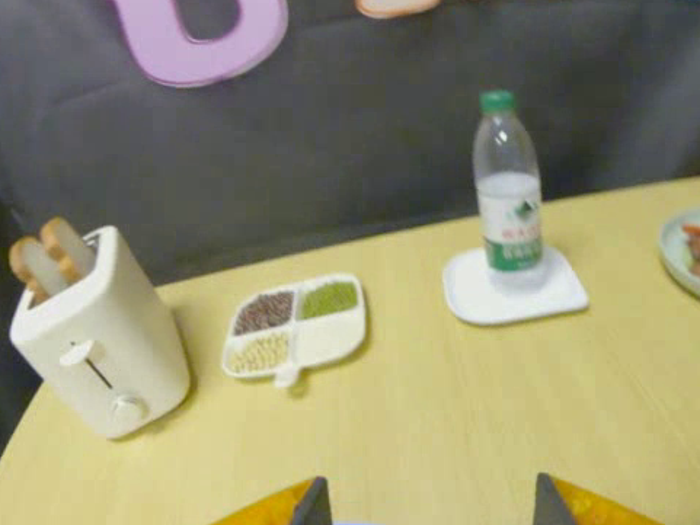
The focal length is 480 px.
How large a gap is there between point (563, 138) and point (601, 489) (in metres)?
0.68

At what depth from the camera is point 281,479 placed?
34.1 centimetres

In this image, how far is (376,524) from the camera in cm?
28.0

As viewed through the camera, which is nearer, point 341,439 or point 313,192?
point 341,439

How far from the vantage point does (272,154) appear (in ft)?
2.57

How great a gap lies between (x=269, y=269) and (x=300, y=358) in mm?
269

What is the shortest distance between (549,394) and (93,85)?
879 millimetres

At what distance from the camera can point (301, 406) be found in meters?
0.42

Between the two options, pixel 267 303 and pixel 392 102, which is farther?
pixel 392 102

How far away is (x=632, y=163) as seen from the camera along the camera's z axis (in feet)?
2.42

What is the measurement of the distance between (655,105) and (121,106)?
36.94 inches

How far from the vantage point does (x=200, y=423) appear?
0.43 m

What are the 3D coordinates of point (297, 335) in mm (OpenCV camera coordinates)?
(-57, 87, 498)

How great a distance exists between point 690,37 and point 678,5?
7.4cm

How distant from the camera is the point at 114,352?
39.3 cm

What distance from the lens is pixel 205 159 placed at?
78.6cm

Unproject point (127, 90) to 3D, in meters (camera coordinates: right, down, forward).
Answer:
(-0.403, -0.345, 0.723)

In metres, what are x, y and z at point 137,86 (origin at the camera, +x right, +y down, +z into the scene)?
(-0.382, -0.350, 0.720)

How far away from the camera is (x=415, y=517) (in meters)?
0.28

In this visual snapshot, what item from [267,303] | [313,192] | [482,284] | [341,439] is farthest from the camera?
[313,192]

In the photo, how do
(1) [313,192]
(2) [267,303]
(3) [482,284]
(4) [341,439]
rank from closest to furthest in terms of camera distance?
(4) [341,439], (3) [482,284], (2) [267,303], (1) [313,192]

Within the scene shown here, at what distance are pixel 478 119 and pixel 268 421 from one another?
24.03 inches

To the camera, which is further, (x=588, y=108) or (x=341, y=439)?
(x=588, y=108)
